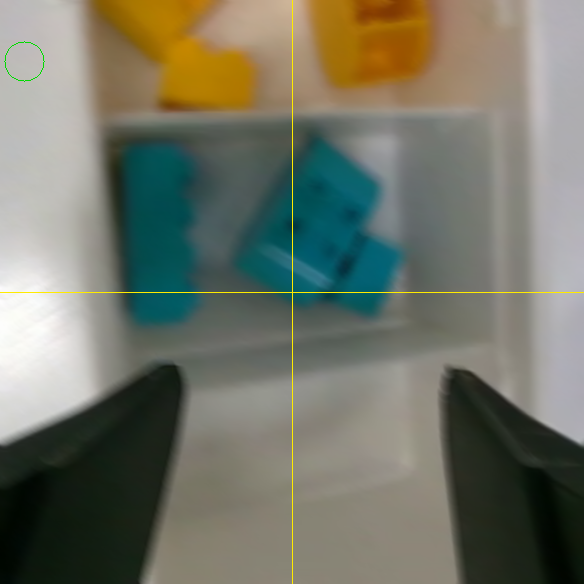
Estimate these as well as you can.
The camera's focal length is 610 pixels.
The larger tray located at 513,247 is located 0.10 m from the end effector's fingertips.
